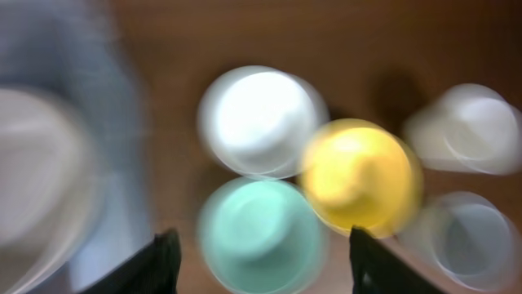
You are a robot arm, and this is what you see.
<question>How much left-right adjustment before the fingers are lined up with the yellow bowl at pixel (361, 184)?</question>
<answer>right 5.0 in</answer>
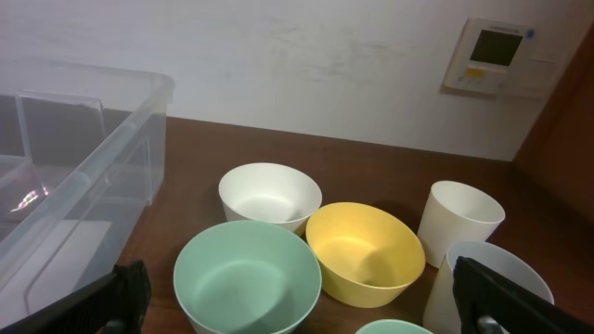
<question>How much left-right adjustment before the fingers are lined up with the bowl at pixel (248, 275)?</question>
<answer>left 1.8 in</answer>
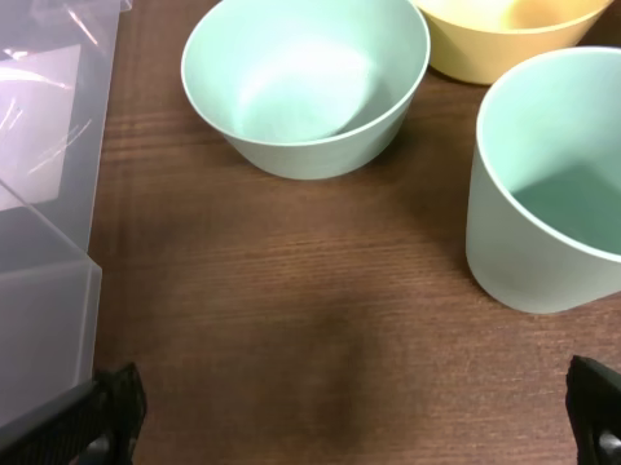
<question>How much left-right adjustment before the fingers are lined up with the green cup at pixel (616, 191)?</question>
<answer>right 4.2 in</answer>
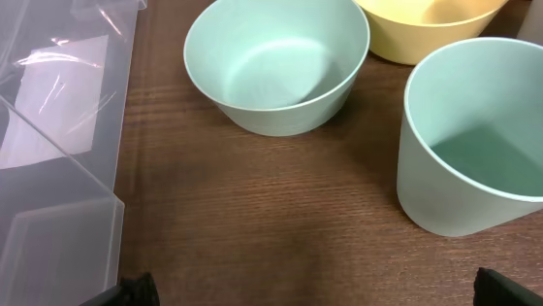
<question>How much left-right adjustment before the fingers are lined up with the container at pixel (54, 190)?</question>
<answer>left 5.2 in</answer>
